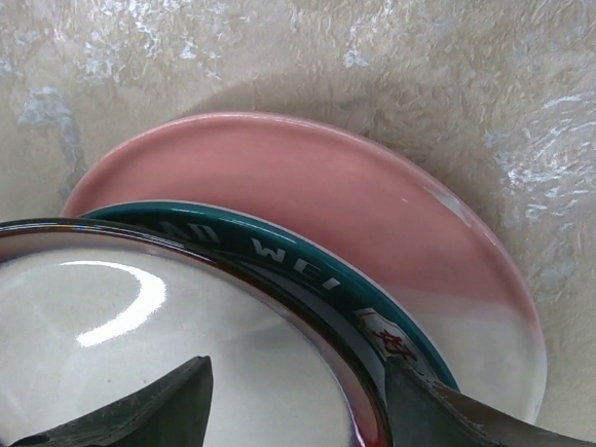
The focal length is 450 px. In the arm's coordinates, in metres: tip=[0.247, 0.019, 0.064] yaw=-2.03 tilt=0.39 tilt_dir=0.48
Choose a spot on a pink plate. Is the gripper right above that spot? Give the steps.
Pink plate: at (274, 166)
Where the gripper would land: (306, 339)
Offset right in the picture ~ -0.019 m
Offset up in the picture ~ 0.053 m
Picture right, in the arm's axes = (cos(yaw), sin(yaw)) = (cos(-2.03), sin(-2.03)) = (-0.443, -0.896)
Picture up, in the arm's axes = (-sin(yaw), cos(yaw)) = (0.896, -0.443)
Move = offset right * picture right + offset up * picture up = -0.019 * (-0.443, -0.896) + 0.053 * (0.896, -0.443) = (0.056, -0.006) m
Goal = tip + move = (0.247, 0.019) + (0.056, -0.006) = (0.303, 0.013) m
Length of the move = sqrt(0.056**2 + (-0.006)**2) = 0.056 m
Lined up (within 0.02 m)? 0.056 >= 0.02, so no
